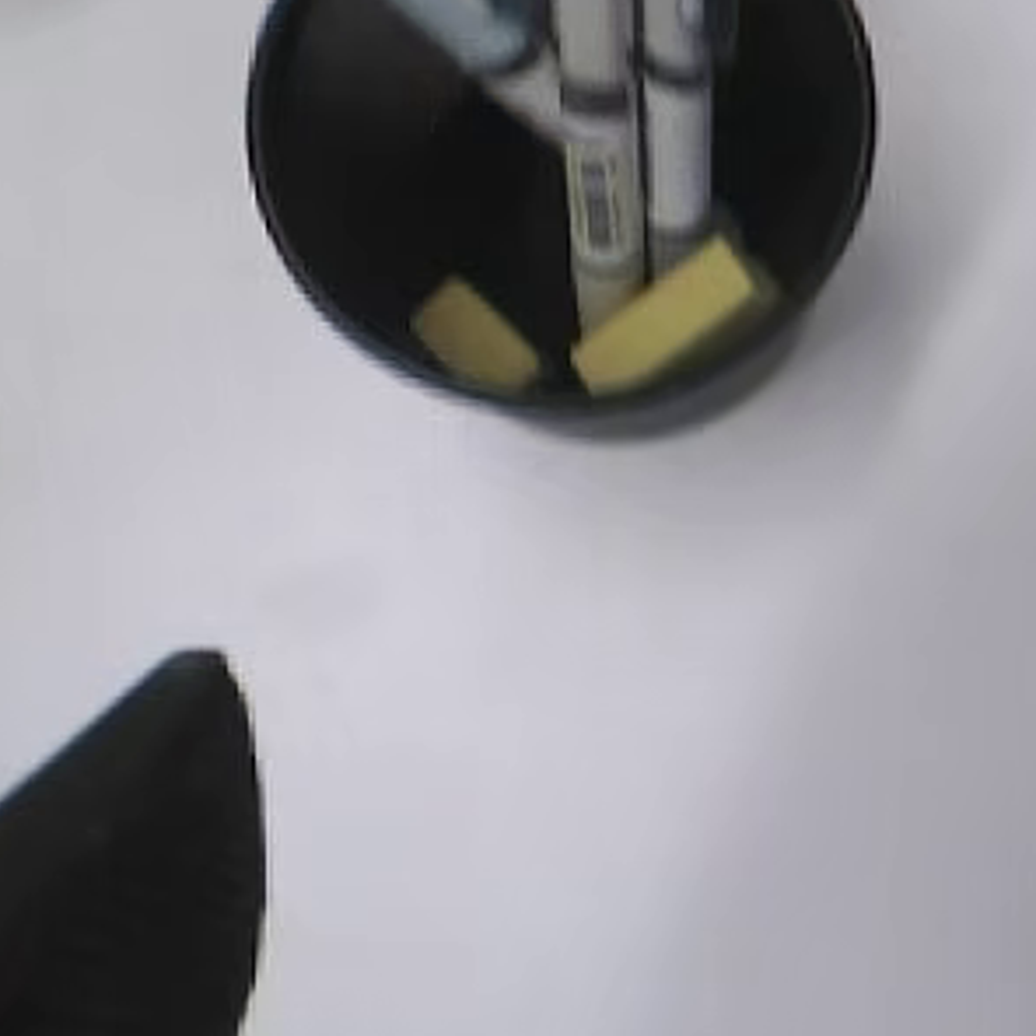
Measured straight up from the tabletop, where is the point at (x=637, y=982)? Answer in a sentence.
The point at (x=637, y=982) is 0mm above the tabletop.
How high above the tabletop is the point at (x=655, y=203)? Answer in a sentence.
The point at (x=655, y=203) is 66mm above the tabletop.
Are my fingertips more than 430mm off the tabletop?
Nope
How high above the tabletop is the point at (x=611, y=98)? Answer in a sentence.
Relative to the tabletop, the height of the point at (x=611, y=98) is 86mm.
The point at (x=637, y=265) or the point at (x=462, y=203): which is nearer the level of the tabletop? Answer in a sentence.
The one that's lower is the point at (x=462, y=203).
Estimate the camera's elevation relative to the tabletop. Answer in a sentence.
The camera is 309mm above the tabletop.
